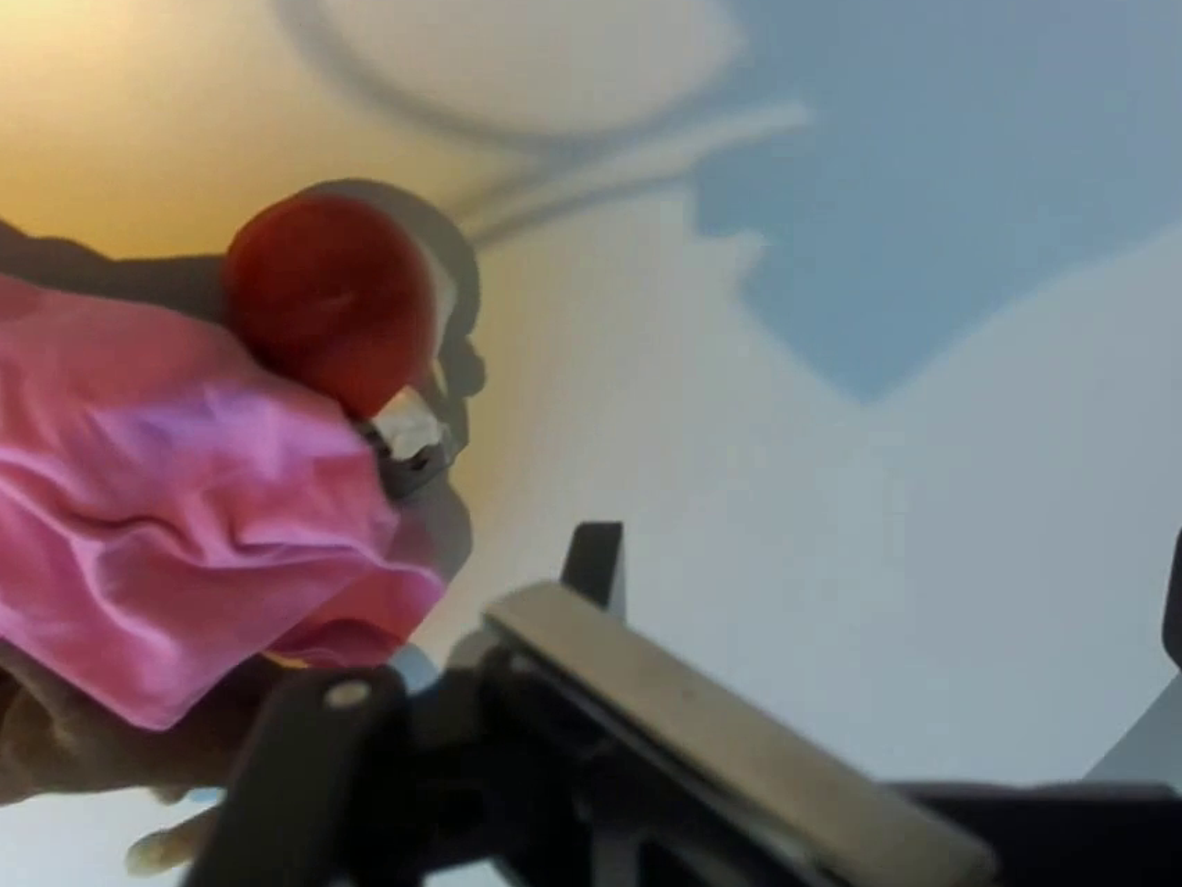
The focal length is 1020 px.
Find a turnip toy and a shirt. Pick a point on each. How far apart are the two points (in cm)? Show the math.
Turnip toy: at (329, 301), depth ≈ 34.2 cm
Shirt: at (96, 467), depth ≈ 34.6 cm
Offset in the image plane ≈ 9.8 cm
Depth offset = 34.6 - 34.2 = 0.4 cm
Straight-line distance = √(offset in the image plane² + depth offset²) = √(9.8² + 0.4²) = 9.8 cm
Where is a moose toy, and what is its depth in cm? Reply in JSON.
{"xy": [27, 732], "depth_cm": 39.1}
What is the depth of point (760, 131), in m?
0.42
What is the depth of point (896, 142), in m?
0.44
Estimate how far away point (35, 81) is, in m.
0.34
